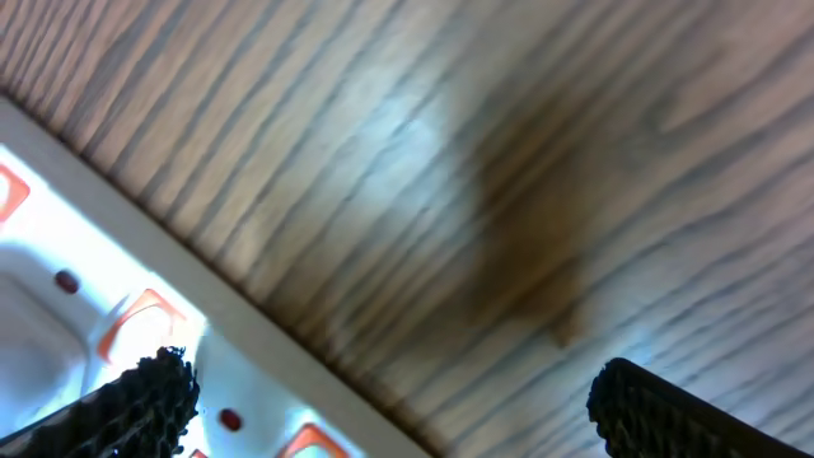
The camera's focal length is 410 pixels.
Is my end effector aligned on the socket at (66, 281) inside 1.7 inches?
no
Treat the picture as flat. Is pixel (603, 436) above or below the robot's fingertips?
below
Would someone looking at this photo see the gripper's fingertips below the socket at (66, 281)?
yes
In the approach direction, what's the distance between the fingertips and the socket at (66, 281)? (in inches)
approximately 0.7 inches
